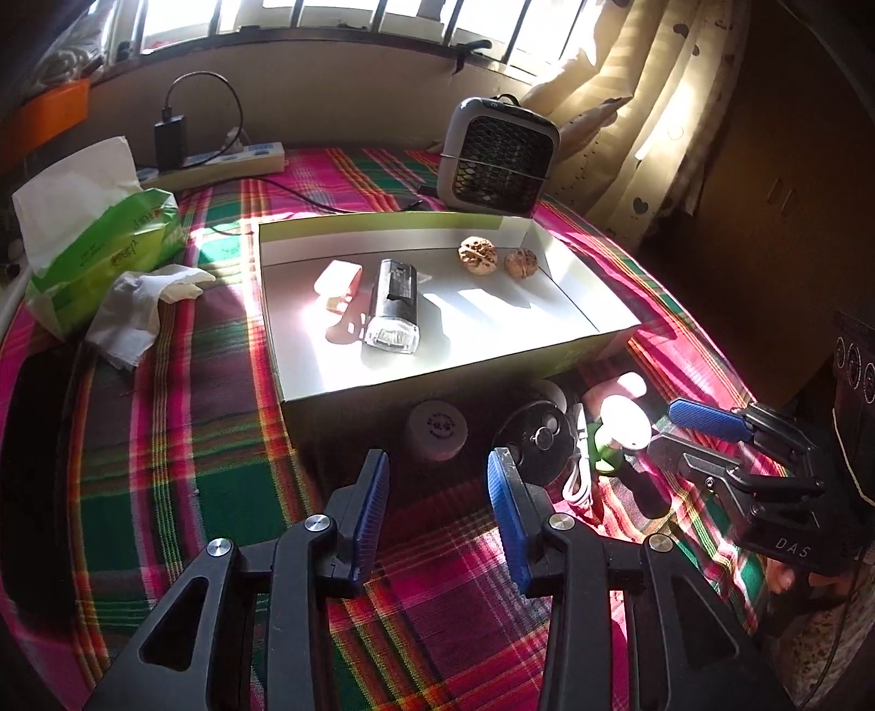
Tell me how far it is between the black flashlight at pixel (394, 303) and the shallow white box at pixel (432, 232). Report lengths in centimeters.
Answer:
10.7
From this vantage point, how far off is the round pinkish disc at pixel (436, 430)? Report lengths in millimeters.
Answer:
144
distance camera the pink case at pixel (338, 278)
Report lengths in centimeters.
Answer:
18.0
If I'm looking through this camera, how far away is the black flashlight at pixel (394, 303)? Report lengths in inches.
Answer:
7.1
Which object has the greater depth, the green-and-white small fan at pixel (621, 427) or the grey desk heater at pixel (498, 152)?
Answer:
grey desk heater
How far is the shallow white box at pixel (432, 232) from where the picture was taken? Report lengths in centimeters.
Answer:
25.4
